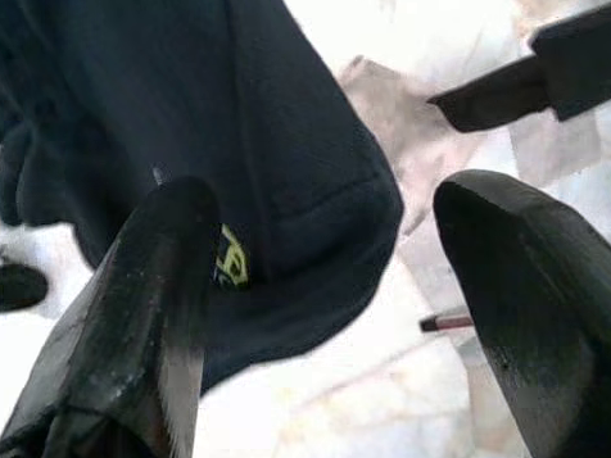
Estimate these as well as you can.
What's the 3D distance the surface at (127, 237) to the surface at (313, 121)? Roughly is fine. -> 0.04 metres
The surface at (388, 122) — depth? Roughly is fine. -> 0.96 metres
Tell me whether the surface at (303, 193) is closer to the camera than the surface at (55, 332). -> nope
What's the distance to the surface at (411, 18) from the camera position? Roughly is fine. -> 0.99 metres
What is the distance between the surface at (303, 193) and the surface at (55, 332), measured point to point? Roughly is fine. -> 0.05 metres
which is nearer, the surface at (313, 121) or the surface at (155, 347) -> the surface at (155, 347)
